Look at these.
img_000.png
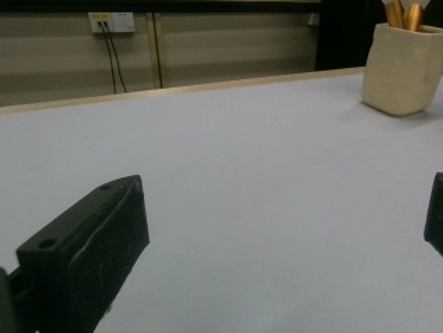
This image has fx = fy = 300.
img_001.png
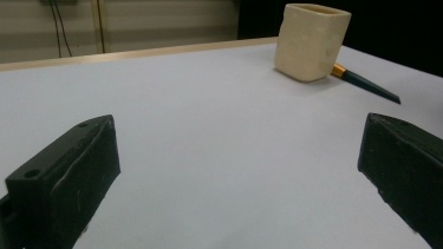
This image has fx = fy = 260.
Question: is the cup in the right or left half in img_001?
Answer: Right

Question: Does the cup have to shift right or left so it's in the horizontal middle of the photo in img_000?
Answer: Left

